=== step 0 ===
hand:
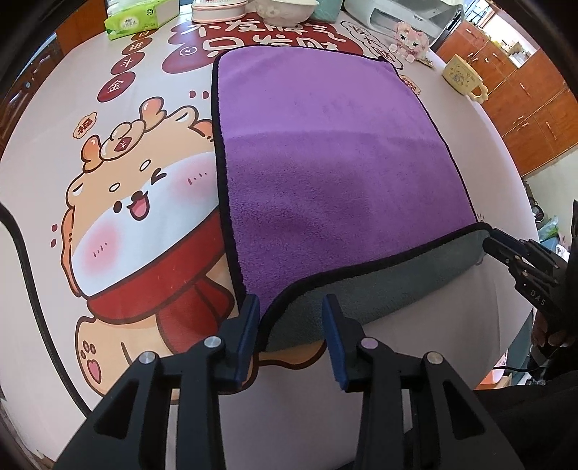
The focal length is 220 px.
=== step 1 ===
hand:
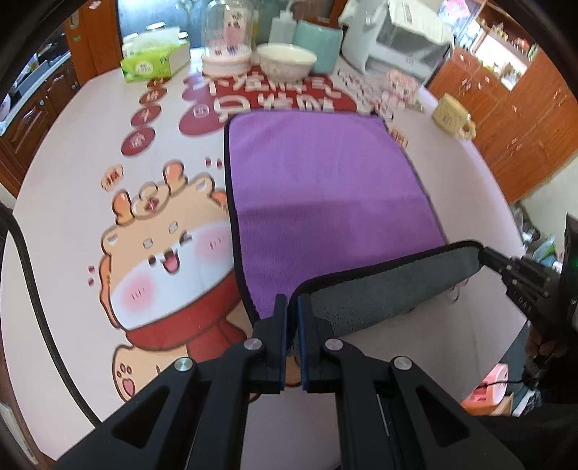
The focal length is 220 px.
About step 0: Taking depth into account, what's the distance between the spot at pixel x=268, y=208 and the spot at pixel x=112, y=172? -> Roughly 143 mm
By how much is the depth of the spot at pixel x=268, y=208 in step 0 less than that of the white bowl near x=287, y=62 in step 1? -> 128 mm
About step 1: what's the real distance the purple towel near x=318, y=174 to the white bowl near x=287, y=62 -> Roughly 226 mm
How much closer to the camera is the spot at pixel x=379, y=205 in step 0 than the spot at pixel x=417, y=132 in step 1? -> 206 mm
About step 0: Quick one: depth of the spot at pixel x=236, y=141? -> Roughly 162 mm
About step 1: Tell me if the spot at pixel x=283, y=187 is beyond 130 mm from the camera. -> Yep
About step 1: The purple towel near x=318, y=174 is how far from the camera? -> Roughly 263 mm
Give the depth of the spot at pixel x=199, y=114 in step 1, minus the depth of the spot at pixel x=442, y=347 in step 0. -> 114 mm
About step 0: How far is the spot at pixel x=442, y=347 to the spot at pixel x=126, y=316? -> Roughly 275 mm
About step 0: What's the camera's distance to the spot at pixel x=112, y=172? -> Roughly 140 mm
